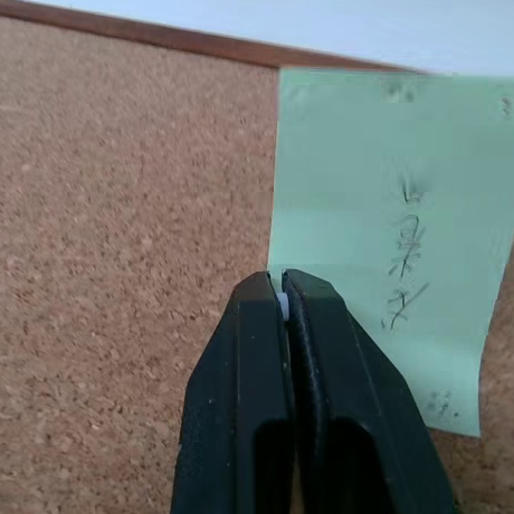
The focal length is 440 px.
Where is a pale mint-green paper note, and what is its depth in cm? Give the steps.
Location: (406, 170)
Edge pixels: (270, 242), (507, 257)
Size in the image = √((507 - 270)² + (257 - 242)²) = 237 px
True size ≈ 5.1 cm
Depth = focal length × true size / size in the image = 440 × 5.1 / 237 = 9.5 cm
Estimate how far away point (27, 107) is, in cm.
18.4
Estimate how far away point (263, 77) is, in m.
0.190
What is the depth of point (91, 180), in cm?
15.1
